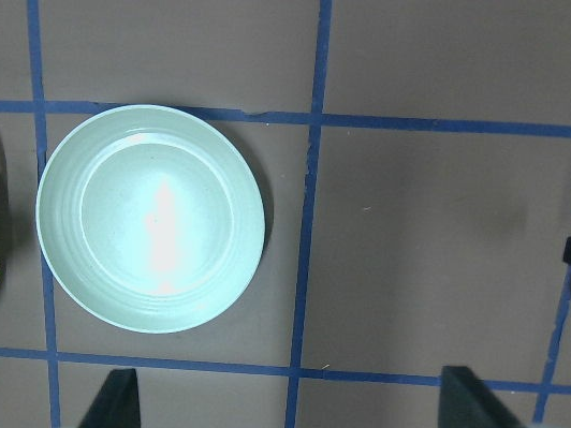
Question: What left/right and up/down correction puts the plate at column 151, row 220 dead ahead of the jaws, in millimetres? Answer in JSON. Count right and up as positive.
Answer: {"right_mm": -107, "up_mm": 10}

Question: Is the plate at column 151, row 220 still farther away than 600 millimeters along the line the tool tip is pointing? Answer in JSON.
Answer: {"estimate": false}

